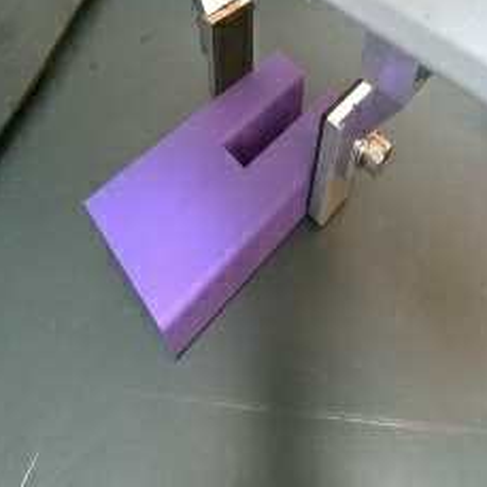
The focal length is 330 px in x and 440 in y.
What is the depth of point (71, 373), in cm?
11.3
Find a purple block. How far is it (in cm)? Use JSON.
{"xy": [196, 215], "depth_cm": 12.6}
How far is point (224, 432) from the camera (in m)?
0.102
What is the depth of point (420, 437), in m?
0.100
